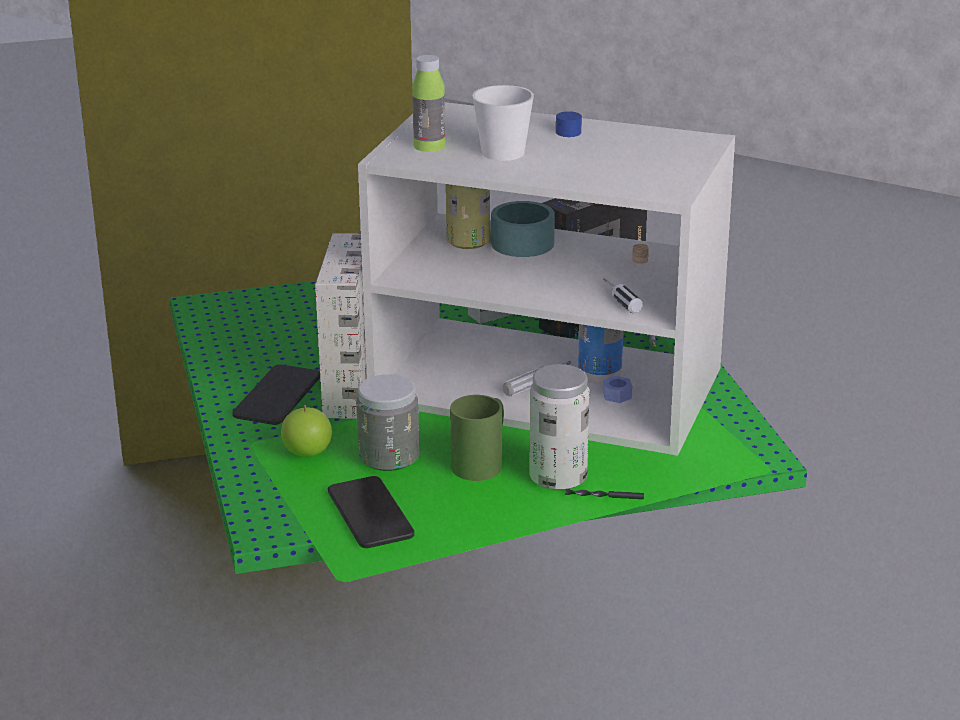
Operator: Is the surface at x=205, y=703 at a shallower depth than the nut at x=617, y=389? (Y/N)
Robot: N
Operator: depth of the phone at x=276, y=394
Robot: I'd say 258 cm.
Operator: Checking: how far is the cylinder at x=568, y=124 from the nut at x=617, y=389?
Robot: I'd say 38 cm.
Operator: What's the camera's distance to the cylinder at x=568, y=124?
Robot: 248 cm, roughly.
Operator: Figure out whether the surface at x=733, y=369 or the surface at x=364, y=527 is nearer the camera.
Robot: Going with the surface at x=364, y=527.
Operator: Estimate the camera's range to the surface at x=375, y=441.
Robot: Estimated at 238 cm.
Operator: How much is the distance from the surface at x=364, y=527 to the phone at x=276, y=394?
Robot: That's roughly 38 cm.
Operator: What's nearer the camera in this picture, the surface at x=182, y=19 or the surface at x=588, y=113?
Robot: Closer: the surface at x=182, y=19
